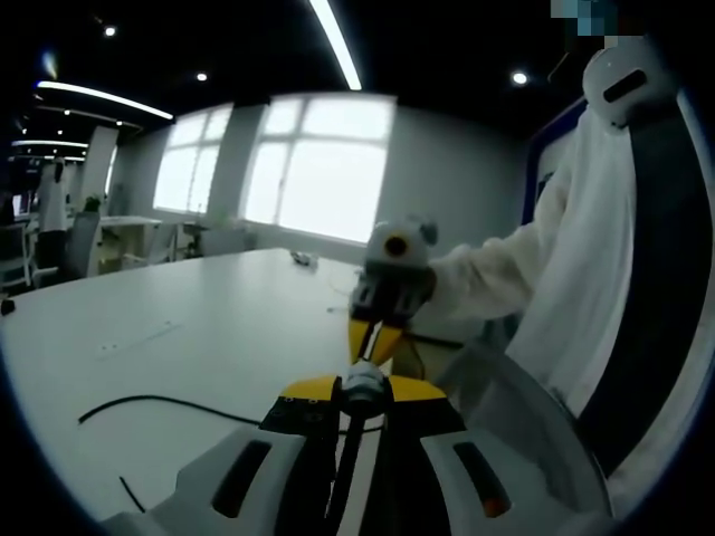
Question: In terms of distance to the camera, which is greater: the surface at (561, 317) or the surface at (456, 394)?
Answer: surface at (456, 394)

Question: Please report the distance between the lens and the surface at (236, 104). Measure in feet. No need to be exact. Digits only.
Answer: 8

Question: Is the surface at (323, 279) at a shallower depth than the surface at (422, 146)?
Answer: Yep

Question: Between the surface at (422, 146) and the surface at (323, 279), what's the distance? Measure in feet. No need to be exact. Digits only.
Answer: 6

Question: how far away is the surface at (269, 141) from the camera in this shot
Measure in feet. No need to be exact. Digits only.
Answer: 8

Question: In this picture, how far from the camera is the surface at (302, 130)? Measure in feet. No need to be exact. Digits only.
Answer: 8

